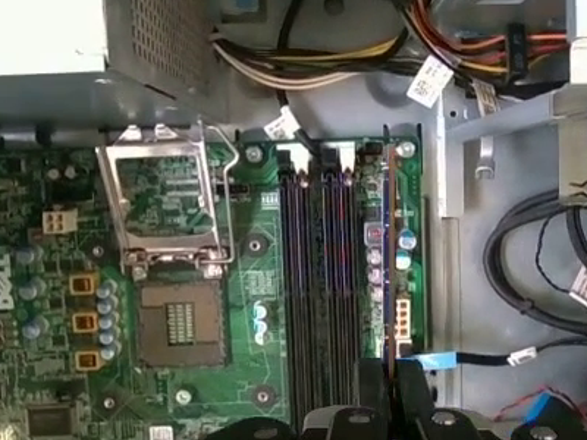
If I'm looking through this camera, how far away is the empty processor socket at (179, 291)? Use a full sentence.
The empty processor socket at (179, 291) has a depth from the camera of 28.3 centimeters.
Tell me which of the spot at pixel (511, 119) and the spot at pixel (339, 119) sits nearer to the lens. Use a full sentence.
Of the spot at pixel (511, 119) and the spot at pixel (339, 119), the camera is closer to the spot at pixel (511, 119).
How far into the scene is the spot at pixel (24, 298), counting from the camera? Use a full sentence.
The distance from the camera to the spot at pixel (24, 298) is 28.9 centimeters.
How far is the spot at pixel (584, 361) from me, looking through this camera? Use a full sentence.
The distance from the camera to the spot at pixel (584, 361) is 28.5 centimeters.
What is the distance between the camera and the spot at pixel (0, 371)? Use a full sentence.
The camera depth at the spot at pixel (0, 371) is 29.4 centimeters.
